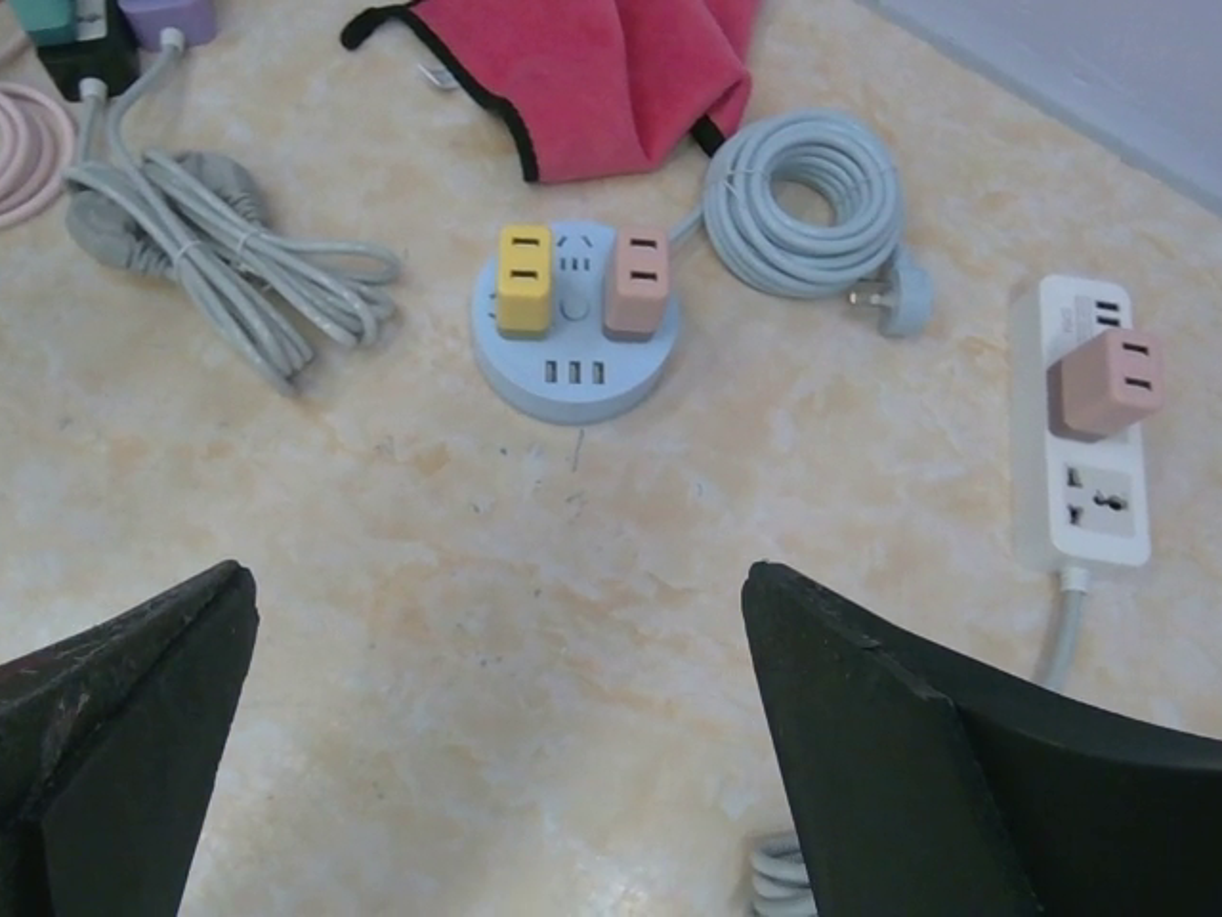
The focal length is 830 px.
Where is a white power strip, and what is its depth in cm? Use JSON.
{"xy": [1079, 478], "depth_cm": 40.5}
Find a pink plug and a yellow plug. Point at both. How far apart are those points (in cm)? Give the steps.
Pink plug: at (1106, 390), depth ~ 37.5 cm
Yellow plug: at (527, 239), depth ~ 39.3 cm
Gap in the image plane ~ 27.5 cm
Depth gap = 39.3 - 37.5 = 1.8 cm
Distance = sqrt(gap in the image plane**2 + depth gap**2) = sqrt(27.5**2 + 1.8**2) = 27.6 cm
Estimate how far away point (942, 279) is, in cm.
47.7
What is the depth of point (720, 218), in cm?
45.2
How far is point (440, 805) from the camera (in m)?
0.38
